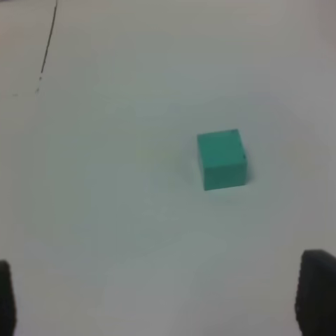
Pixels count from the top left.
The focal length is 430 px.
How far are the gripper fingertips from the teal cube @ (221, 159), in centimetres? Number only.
28.7

